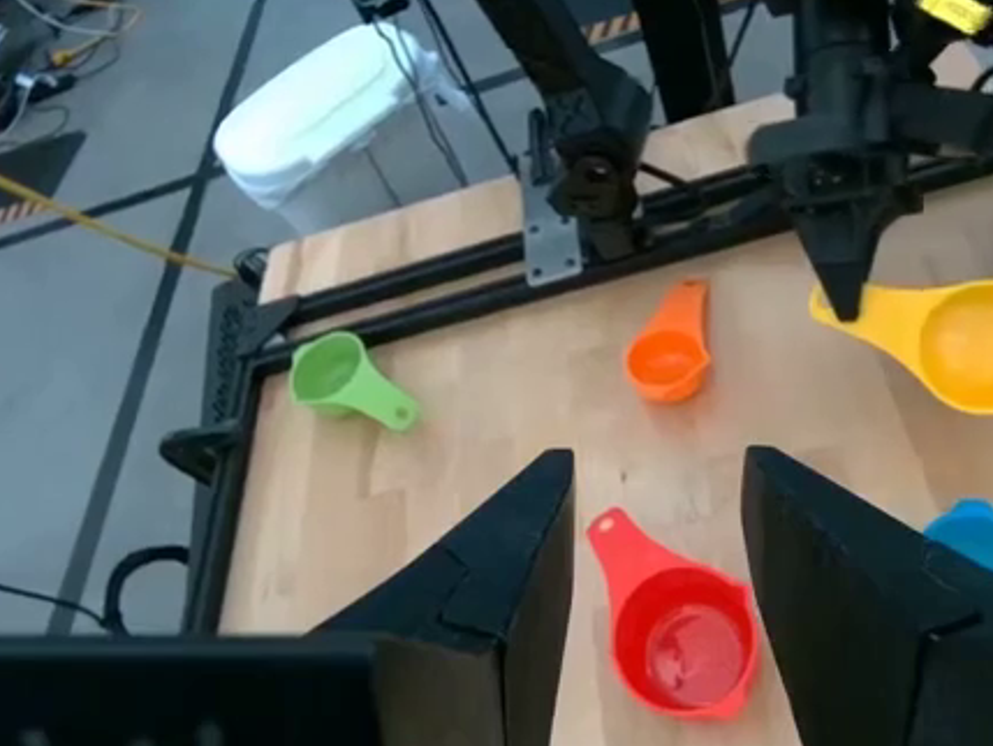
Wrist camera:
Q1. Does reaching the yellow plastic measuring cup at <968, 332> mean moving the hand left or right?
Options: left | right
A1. right

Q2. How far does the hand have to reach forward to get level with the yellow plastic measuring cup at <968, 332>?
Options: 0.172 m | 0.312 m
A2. 0.312 m

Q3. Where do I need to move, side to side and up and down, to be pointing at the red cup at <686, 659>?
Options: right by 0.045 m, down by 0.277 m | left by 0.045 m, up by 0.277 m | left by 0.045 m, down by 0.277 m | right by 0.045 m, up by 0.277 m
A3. right by 0.045 m, down by 0.277 m

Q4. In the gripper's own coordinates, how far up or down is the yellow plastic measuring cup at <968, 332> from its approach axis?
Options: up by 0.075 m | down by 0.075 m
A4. down by 0.075 m

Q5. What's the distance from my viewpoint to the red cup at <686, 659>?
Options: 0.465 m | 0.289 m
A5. 0.465 m

